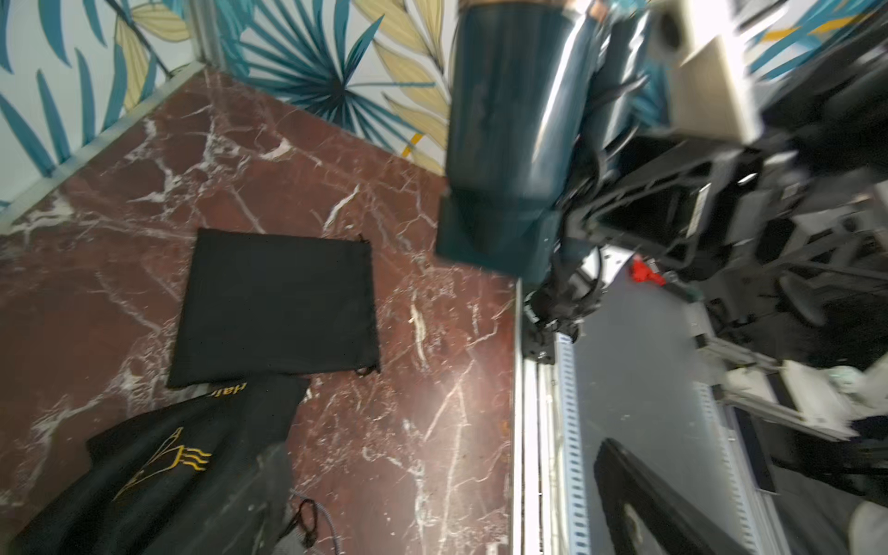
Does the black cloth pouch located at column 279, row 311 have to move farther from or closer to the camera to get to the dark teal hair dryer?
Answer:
Closer.
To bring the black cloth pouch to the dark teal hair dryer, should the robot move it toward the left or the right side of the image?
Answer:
Right.
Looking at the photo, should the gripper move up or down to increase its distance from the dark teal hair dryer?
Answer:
Down.
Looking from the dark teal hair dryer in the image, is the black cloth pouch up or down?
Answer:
Down.
